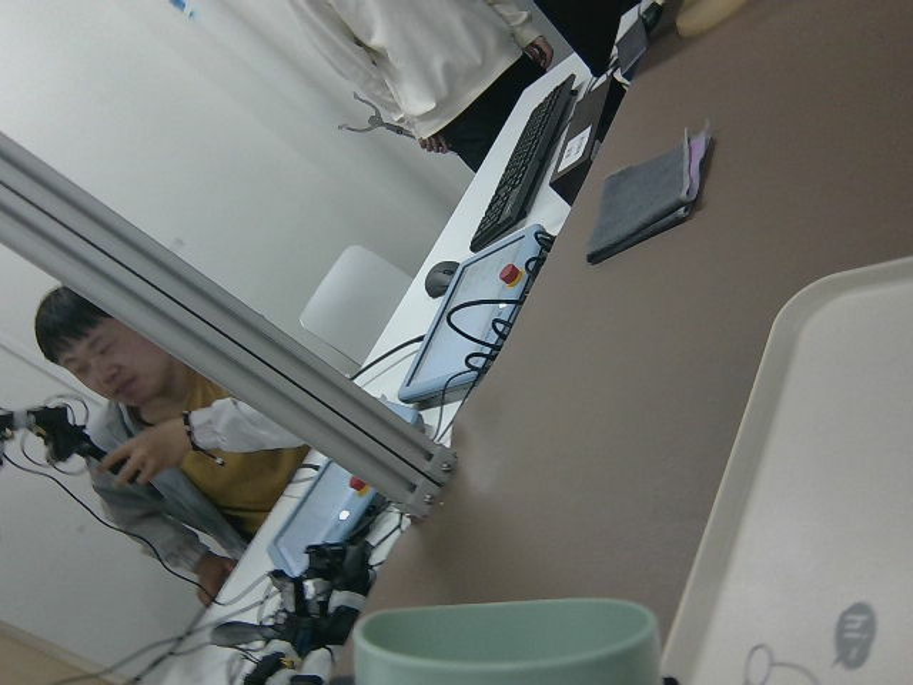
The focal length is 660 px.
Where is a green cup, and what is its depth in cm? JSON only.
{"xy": [544, 641], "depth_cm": 18.4}
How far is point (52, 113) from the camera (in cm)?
223.5
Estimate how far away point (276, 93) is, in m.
2.630
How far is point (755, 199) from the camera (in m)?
0.533
